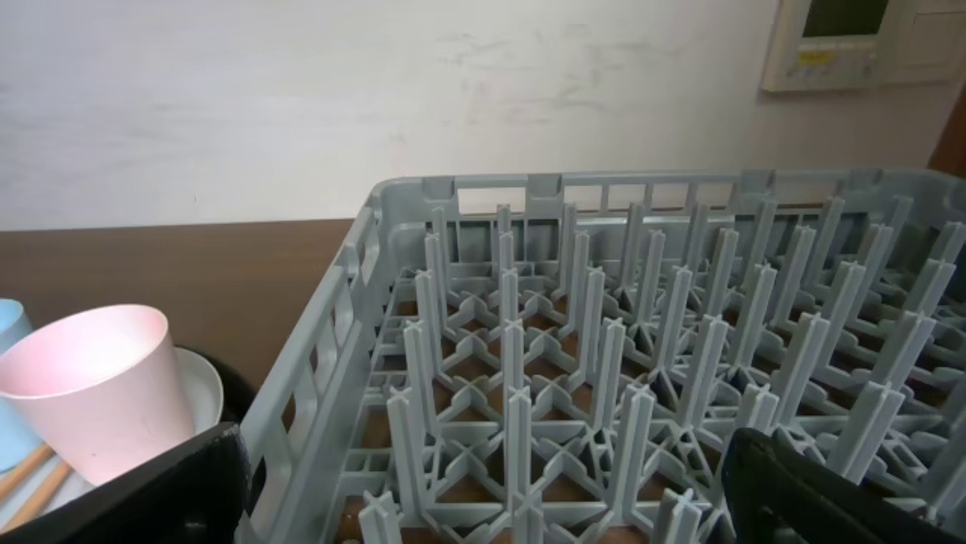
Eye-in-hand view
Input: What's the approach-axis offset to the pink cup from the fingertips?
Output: 161 mm
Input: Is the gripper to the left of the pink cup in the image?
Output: no
